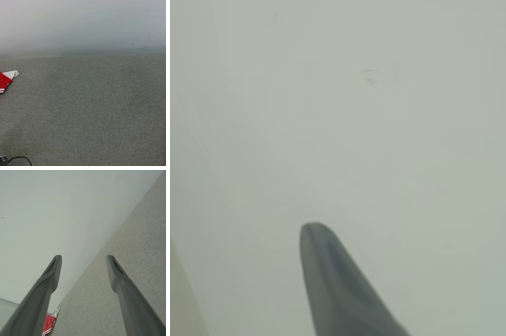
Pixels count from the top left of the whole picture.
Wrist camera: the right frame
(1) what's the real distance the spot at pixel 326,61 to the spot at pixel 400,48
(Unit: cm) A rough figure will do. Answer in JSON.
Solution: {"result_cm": 9}
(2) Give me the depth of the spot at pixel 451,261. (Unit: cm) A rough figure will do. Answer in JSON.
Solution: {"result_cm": 73}
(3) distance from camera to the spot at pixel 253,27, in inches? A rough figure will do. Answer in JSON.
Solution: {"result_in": 23}
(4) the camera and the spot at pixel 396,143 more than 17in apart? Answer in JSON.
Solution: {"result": true}
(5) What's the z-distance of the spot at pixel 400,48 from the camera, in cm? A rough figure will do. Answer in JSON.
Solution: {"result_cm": 62}
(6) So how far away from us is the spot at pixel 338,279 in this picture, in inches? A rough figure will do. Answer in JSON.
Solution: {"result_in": 4}
